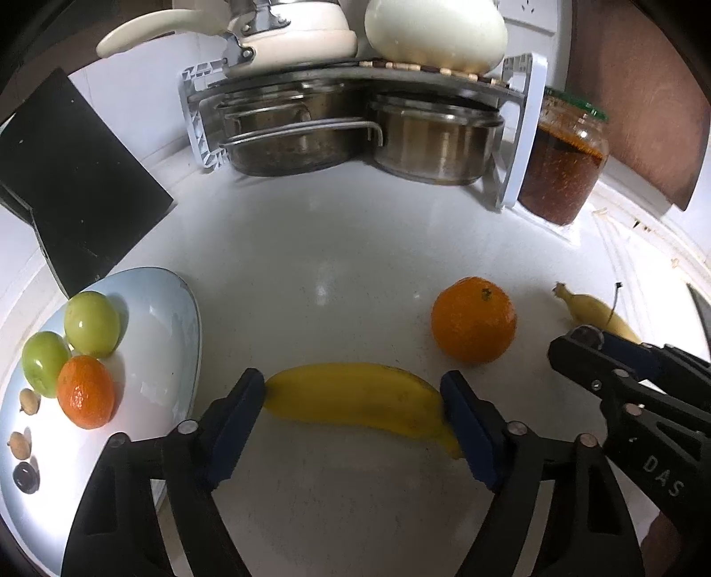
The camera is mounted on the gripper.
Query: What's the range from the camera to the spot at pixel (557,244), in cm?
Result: 21.5
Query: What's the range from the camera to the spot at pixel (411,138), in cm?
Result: 24.0
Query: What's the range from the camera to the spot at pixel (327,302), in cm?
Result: 17.2
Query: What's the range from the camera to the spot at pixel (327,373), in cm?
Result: 11.3
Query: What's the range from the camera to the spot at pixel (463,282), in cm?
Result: 13.5
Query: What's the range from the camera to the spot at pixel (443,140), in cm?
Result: 23.1
